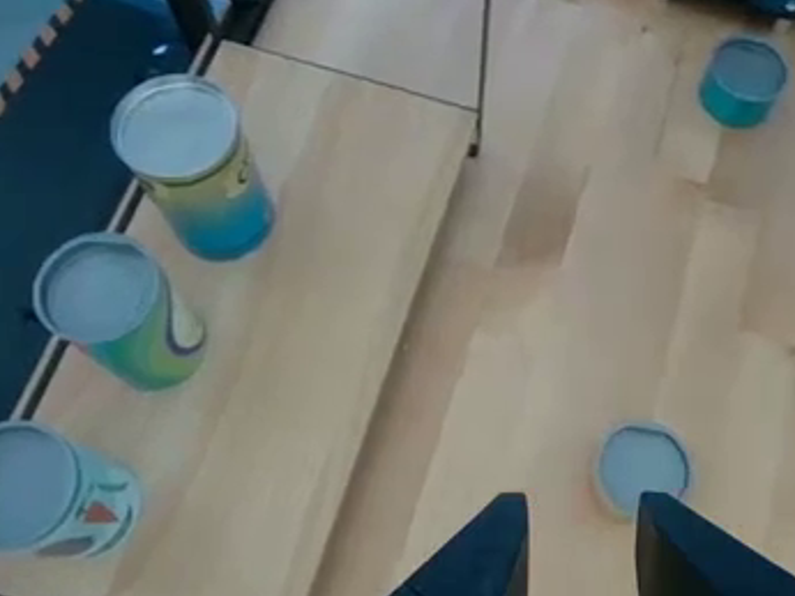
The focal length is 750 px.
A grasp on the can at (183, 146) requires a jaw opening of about 0.06 m.
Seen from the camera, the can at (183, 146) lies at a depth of 0.41 m.
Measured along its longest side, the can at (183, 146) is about 0.11 m.
